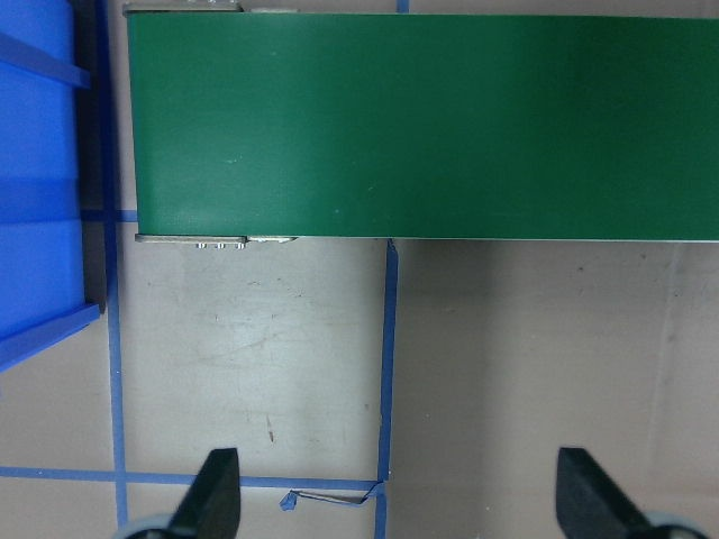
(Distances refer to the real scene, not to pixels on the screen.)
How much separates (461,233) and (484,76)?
108 mm

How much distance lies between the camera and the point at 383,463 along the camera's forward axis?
0.474 metres

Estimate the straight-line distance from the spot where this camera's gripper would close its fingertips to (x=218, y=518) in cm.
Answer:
5.9

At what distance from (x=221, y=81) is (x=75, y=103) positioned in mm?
148

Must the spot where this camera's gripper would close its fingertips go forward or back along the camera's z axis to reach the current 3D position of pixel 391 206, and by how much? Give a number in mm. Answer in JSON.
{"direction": "forward", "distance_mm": 209}

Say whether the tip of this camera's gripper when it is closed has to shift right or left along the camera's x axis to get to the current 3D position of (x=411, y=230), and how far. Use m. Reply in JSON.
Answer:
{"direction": "right", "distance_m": 0.023}

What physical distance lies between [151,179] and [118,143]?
0.304 feet

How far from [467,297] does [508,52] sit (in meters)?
0.196

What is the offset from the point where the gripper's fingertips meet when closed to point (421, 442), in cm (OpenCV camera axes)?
(4.1, 9.8, 31.1)

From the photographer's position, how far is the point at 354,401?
46.6cm

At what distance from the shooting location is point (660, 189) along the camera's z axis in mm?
368

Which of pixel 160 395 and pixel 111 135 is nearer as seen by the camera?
pixel 111 135

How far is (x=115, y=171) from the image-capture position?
0.435 m

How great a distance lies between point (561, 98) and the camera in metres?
0.360

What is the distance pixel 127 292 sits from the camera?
1.481 feet

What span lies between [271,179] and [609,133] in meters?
0.239

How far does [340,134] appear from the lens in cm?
36.3

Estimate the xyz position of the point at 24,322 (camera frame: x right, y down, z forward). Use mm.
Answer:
(-235, 36, 362)

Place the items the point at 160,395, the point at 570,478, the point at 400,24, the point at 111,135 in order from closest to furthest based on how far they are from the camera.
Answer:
the point at 570,478
the point at 400,24
the point at 111,135
the point at 160,395

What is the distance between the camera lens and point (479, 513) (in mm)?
482

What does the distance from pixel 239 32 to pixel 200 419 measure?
324 millimetres

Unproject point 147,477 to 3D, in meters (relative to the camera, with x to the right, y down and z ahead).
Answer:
(-0.197, 0.190, 0.479)

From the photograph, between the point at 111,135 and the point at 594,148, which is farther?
the point at 111,135

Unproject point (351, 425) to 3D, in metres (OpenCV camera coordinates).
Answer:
(-0.010, 0.138, 0.469)

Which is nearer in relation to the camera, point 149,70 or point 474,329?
point 149,70

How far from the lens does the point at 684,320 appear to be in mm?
452

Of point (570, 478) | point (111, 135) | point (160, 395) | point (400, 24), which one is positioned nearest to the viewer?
point (570, 478)
